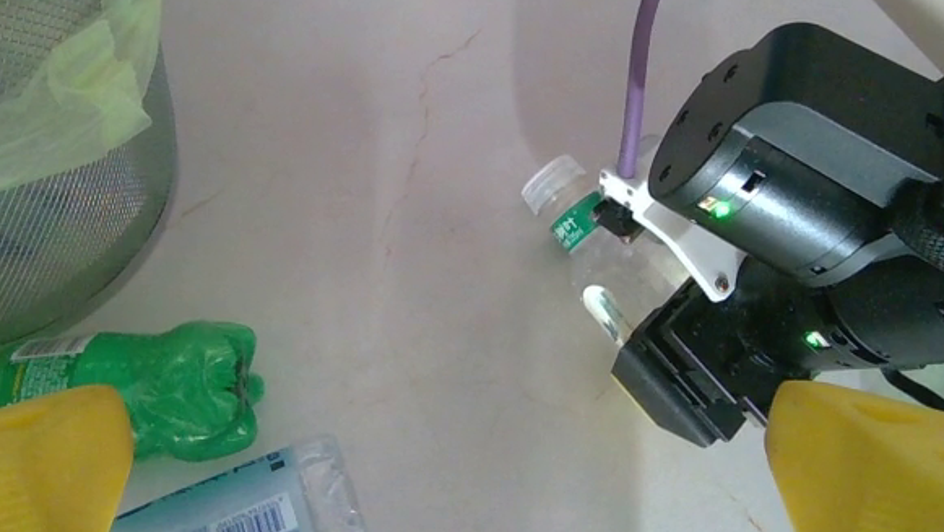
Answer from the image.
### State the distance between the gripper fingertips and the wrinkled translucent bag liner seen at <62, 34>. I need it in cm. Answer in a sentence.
The wrinkled translucent bag liner seen at <62, 34> sits 16.1 cm from the gripper's fingertips.

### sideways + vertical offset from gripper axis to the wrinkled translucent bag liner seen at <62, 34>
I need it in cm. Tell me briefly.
Shift 11.1 cm to the left and 3.0 cm up.

